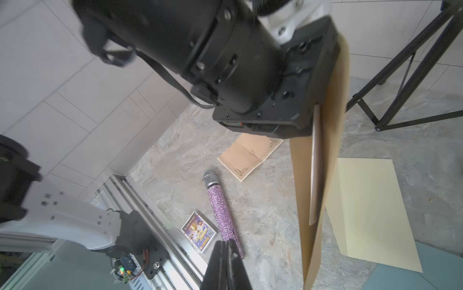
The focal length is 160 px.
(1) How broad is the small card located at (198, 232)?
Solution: 8.5 cm
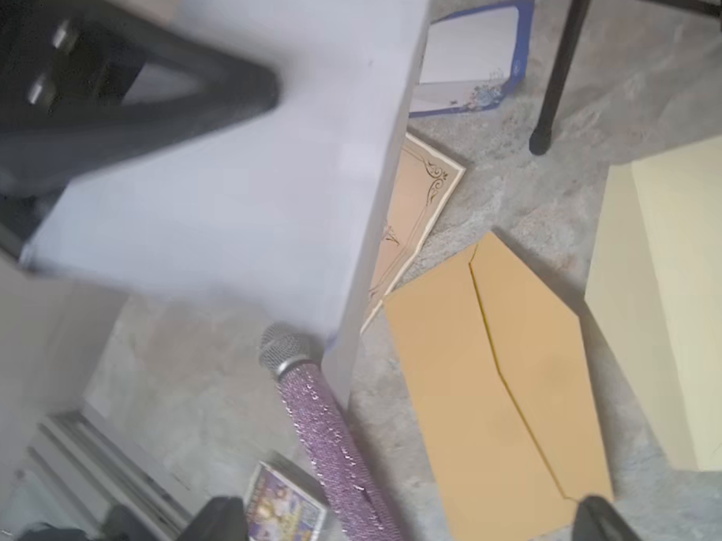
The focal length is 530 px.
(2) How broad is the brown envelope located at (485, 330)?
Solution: 14.9 cm
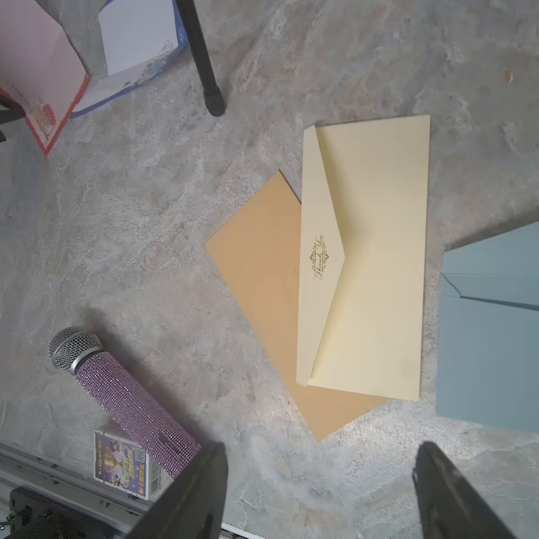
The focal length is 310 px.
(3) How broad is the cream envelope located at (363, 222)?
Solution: 11.3 cm
